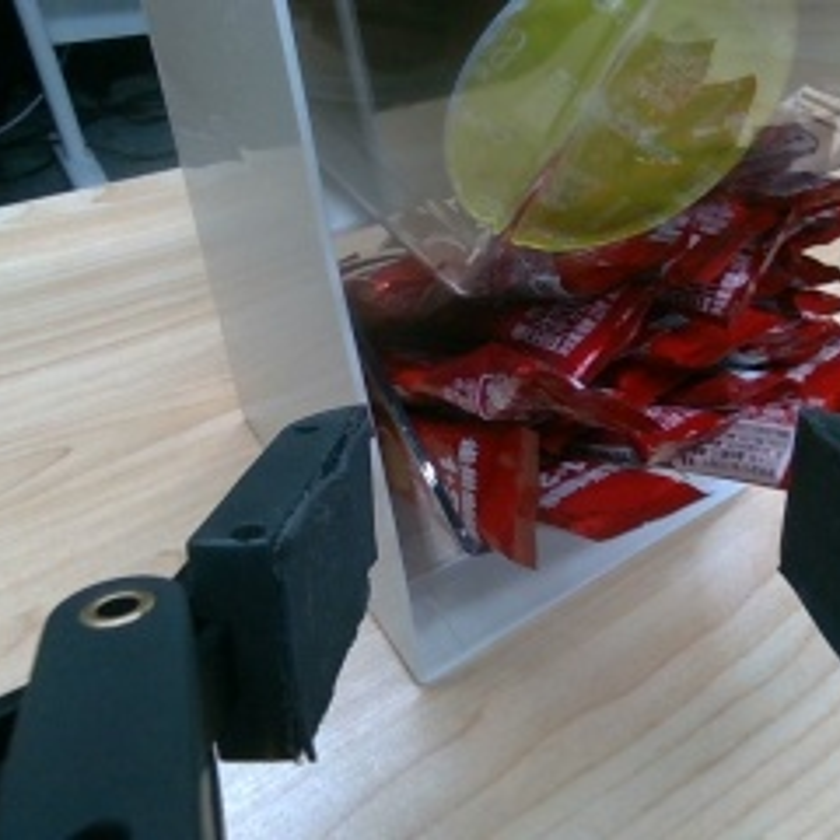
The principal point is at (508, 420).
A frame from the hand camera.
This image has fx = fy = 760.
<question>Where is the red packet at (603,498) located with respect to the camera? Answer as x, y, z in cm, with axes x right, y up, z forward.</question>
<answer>1.8, -1.5, 14.5</answer>
